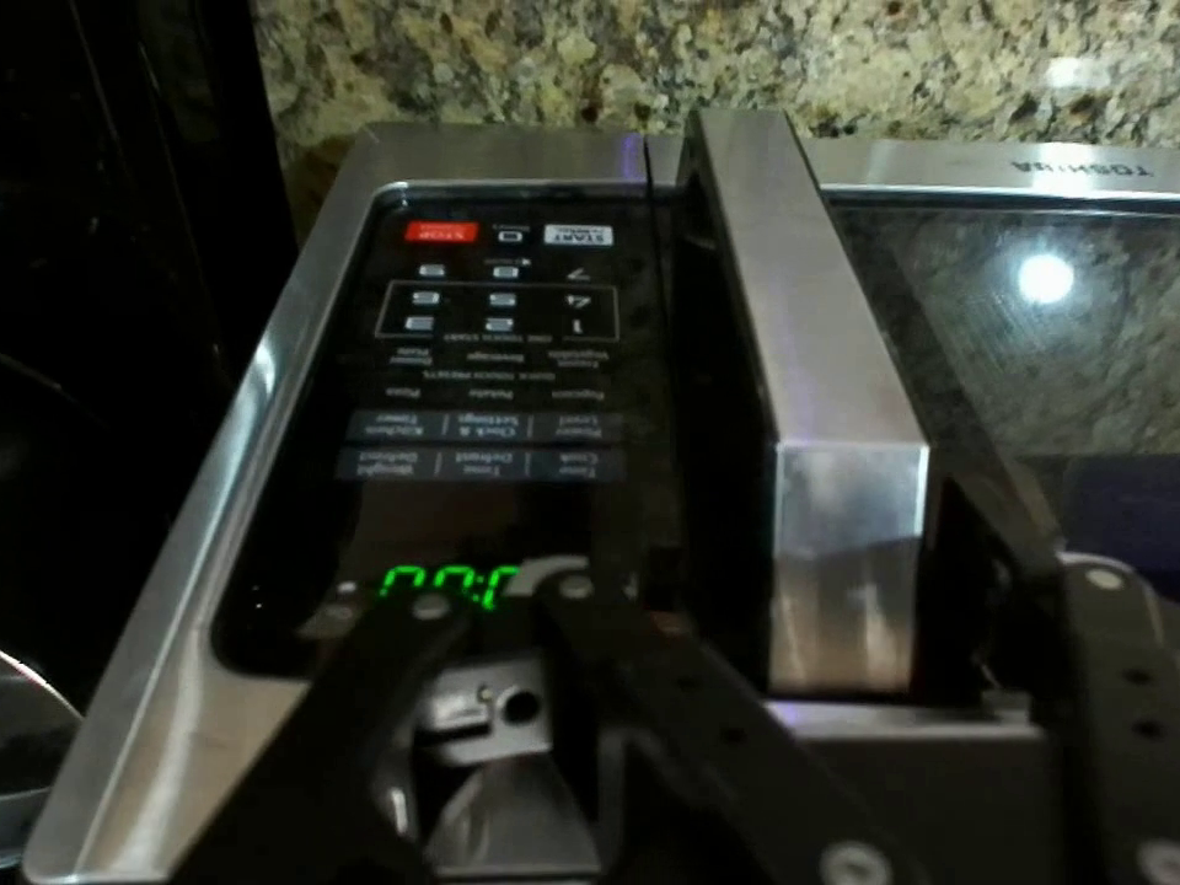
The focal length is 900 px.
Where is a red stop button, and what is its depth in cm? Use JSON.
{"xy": [425, 231], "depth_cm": 25.7}
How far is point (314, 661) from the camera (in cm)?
14.7
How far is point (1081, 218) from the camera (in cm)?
28.9
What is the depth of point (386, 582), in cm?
16.2
